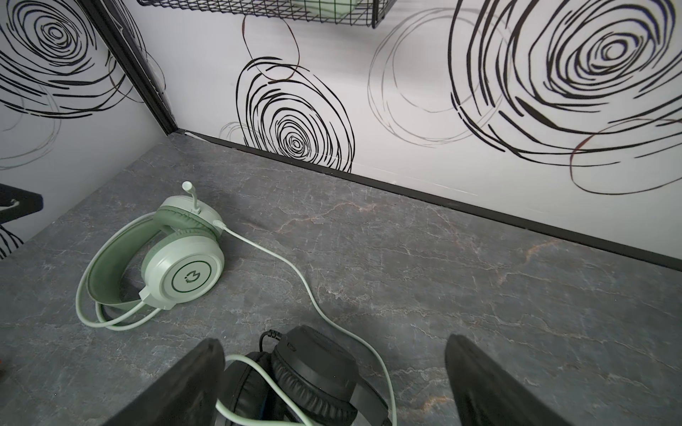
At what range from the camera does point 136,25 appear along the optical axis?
55.2 cm

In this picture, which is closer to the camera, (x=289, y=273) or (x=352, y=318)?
(x=352, y=318)

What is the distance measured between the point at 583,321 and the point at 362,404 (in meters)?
0.321

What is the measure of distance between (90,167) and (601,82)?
0.968m

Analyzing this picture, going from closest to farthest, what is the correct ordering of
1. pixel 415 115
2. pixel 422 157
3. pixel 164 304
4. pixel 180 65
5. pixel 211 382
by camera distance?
1. pixel 211 382
2. pixel 164 304
3. pixel 415 115
4. pixel 422 157
5. pixel 180 65

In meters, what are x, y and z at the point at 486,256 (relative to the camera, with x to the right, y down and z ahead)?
(0.247, 0.068, 0.382)

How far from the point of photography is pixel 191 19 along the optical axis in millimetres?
475

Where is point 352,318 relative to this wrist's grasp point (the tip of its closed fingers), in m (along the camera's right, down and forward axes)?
(0.029, 0.093, 0.247)

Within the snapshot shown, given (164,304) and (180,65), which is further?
(180,65)

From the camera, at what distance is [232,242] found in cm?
43.7

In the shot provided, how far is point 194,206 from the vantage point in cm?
36.5

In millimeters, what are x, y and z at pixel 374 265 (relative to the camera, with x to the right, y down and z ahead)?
(67, 82, 387)

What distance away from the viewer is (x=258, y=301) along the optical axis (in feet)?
1.203

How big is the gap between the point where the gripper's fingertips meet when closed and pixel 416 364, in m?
0.268

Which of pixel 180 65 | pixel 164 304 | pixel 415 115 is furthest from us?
pixel 180 65

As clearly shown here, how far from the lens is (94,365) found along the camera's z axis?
33.0cm

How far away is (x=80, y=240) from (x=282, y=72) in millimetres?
503

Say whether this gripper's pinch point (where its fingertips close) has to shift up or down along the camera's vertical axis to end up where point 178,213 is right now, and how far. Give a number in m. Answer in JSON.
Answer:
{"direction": "up", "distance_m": 0.047}

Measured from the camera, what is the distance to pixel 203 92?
601 millimetres

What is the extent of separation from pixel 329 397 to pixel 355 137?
411 mm

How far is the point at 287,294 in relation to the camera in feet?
1.214

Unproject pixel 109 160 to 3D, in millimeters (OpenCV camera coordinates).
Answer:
(-580, -125, 617)

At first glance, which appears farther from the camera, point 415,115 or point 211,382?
point 415,115

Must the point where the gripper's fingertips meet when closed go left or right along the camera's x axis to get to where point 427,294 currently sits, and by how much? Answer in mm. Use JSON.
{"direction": "right", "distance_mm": 140}

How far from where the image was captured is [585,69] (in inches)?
11.12

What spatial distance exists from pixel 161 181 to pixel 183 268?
1.078 ft

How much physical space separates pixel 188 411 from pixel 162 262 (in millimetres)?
295
